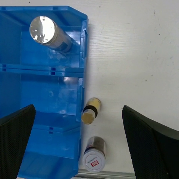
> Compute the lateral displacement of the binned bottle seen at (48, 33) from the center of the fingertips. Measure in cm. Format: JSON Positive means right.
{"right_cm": -6.9}
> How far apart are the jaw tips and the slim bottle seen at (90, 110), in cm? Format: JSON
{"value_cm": 18.2}
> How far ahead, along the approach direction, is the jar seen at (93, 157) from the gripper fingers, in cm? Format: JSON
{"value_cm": 2.7}
